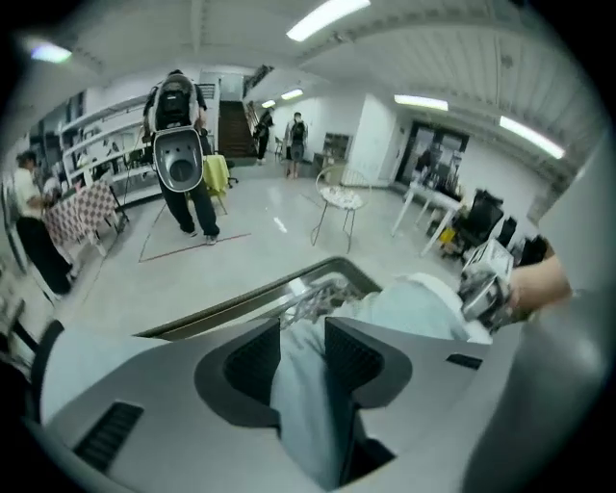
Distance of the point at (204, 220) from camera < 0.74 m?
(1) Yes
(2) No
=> (2) No
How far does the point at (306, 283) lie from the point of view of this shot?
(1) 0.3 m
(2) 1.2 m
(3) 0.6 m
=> (1) 0.3 m
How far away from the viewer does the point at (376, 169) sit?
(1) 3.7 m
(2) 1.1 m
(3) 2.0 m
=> (1) 3.7 m
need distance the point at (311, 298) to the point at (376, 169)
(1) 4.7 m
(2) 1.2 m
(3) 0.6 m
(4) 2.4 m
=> (1) 4.7 m
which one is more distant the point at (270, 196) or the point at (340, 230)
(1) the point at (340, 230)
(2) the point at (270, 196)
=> (2) the point at (270, 196)
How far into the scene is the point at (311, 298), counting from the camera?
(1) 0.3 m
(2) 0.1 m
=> (1) 0.3 m
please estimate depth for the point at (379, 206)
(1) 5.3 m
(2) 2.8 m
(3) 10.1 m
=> (2) 2.8 m
